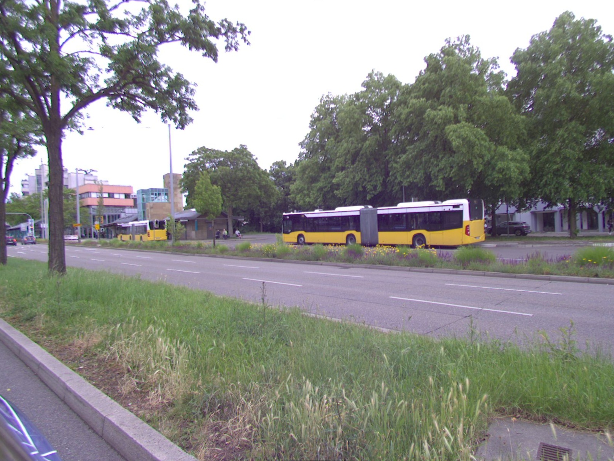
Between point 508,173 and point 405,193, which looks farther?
point 405,193

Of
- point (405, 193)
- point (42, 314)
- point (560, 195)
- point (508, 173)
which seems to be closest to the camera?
point (42, 314)

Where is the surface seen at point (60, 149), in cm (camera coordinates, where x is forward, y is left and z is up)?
(1160, 728, 233)

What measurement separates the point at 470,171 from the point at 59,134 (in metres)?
22.6

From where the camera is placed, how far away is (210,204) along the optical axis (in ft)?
92.2

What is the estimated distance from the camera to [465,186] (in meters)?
27.2

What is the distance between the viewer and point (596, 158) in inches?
1105

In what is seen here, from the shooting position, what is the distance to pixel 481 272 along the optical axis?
43.3ft

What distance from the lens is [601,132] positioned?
80.3 ft

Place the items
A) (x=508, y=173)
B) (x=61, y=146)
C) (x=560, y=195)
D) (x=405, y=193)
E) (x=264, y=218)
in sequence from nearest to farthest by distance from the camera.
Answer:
(x=61, y=146)
(x=508, y=173)
(x=560, y=195)
(x=405, y=193)
(x=264, y=218)

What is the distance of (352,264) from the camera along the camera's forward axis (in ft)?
57.1

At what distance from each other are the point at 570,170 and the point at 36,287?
28606 millimetres

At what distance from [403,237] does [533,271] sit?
13.6m

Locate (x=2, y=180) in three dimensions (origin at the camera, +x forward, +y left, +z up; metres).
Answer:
(17.56, 13.51, 2.15)

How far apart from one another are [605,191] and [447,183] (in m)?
9.63

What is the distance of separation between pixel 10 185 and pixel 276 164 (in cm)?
6010

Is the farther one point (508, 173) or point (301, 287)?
point (508, 173)

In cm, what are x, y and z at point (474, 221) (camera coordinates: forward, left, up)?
(2312, -1030, 56)

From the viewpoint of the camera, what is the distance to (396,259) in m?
16.1

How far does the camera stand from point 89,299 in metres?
7.40

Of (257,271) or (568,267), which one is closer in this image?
(568,267)

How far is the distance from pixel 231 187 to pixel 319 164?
58.4 ft

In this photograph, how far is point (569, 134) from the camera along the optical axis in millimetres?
24263
